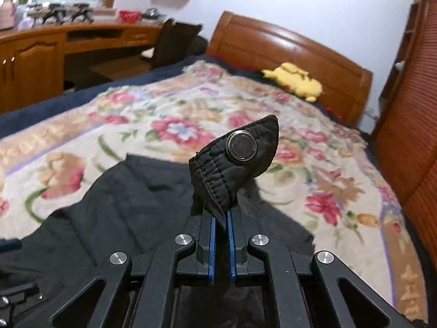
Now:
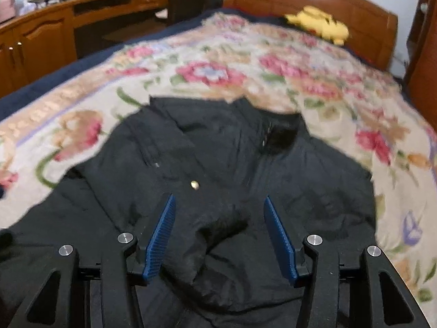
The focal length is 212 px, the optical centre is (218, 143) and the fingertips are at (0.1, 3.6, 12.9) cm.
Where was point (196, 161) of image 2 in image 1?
[162, 219]
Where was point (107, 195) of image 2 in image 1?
[89, 238]
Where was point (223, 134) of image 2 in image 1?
[185, 197]
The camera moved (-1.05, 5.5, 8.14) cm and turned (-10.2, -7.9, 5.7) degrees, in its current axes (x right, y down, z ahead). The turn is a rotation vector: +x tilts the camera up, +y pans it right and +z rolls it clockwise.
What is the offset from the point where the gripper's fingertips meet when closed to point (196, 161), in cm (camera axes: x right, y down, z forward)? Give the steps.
In image 1: (162, 219)
Lens distortion: too large to triangulate
Depth ≈ 32.5 cm
Right of the camera = (x - centre x) * depth / focal length = (196 - 218) * 32.5 / 212 = -3.4 cm
Down from the camera = (y - centre y) * depth / focal length = (161 - 143) * 32.5 / 212 = 2.8 cm
From the fingertips = (right, down, depth) - fingertips = (-3.4, 2.8, 32.5) - (0.1, 3.6, 12.9) = (-3.5, -0.8, 19.6) cm
Would closing now pinch that exact spot? no
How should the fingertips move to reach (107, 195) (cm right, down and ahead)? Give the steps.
In image 1: (89, 238)
Lens distortion: too large to triangulate
Depth ≈ 26.4 cm
Right of the camera ≈ -15.7 cm
Down from the camera ≈ 7.3 cm
From the fingertips = (right, down, depth) - fingertips = (-15.7, 7.3, 26.4) - (0.1, 3.6, 12.9) = (-15.8, 3.7, 13.5) cm
Would closing now pinch that exact spot? no
